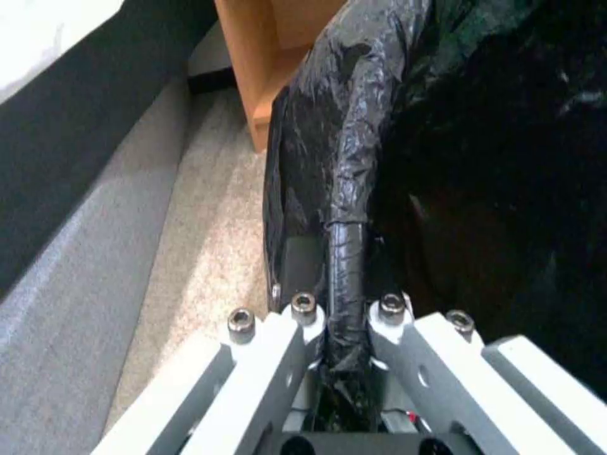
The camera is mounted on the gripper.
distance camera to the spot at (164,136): 26.7 in
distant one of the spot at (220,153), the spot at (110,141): the spot at (220,153)
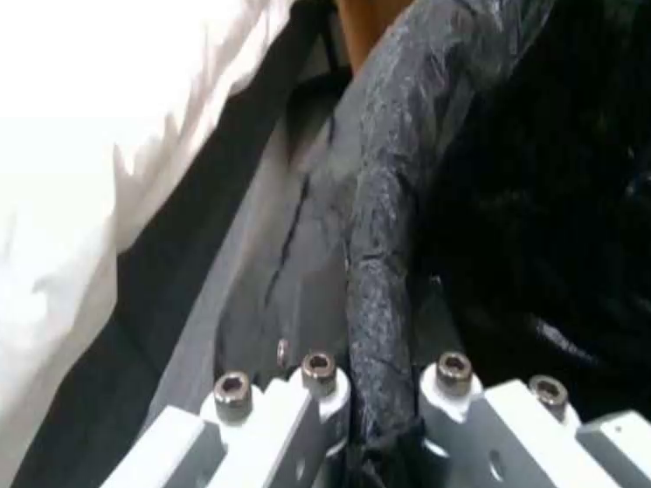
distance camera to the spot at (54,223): 10.7 in
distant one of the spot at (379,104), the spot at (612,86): the spot at (612,86)
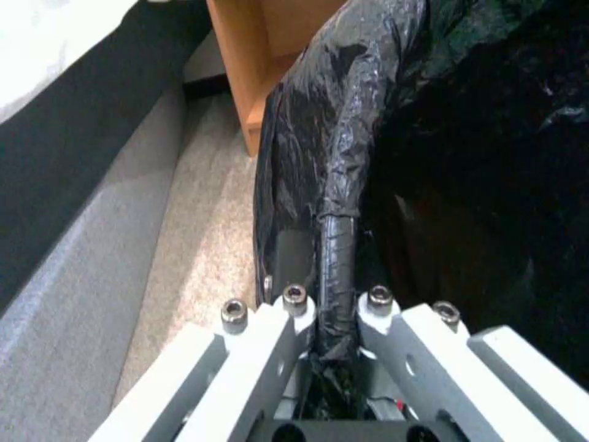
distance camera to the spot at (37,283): 12.9 in
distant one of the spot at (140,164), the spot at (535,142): the spot at (140,164)
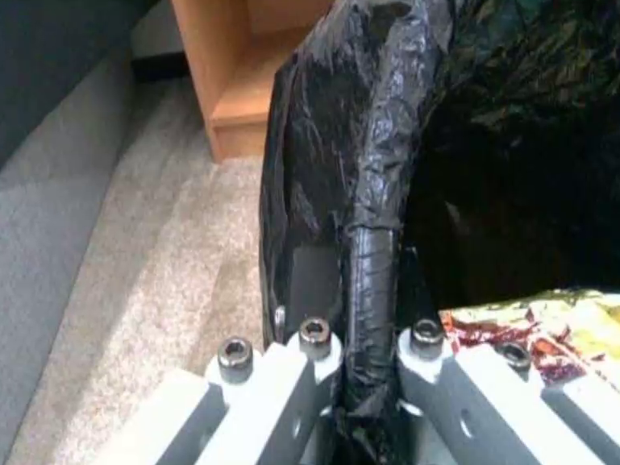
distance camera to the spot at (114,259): 22.8 in
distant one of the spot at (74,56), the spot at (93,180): the spot at (93,180)
